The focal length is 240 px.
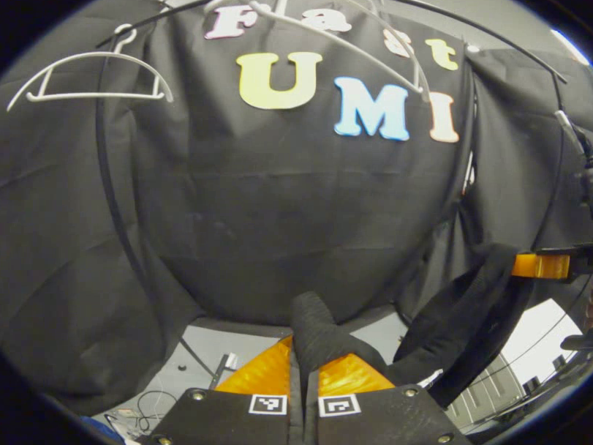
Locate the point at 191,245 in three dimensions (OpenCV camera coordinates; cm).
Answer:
(-42.9, 10.7, 87.8)

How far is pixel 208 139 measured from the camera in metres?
0.77

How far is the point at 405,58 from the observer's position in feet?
2.10

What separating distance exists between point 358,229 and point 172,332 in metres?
0.95

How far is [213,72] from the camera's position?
71.5cm

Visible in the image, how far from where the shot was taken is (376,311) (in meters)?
1.03

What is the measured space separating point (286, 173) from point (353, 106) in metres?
0.38

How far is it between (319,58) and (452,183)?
77.3 centimetres

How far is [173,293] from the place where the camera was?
0.91 meters

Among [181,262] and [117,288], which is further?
[181,262]

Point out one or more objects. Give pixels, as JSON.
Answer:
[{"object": "hangers", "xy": [90, 82]}, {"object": "black garment", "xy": [463, 312]}]

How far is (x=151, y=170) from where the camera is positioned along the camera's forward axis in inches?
31.89

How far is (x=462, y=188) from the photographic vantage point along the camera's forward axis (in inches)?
31.26

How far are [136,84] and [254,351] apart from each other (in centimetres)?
148.6

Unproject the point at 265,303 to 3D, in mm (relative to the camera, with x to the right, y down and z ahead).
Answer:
(-139, 403, 963)

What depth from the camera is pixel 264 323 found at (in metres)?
1.03

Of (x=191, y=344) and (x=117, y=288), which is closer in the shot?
(x=117, y=288)
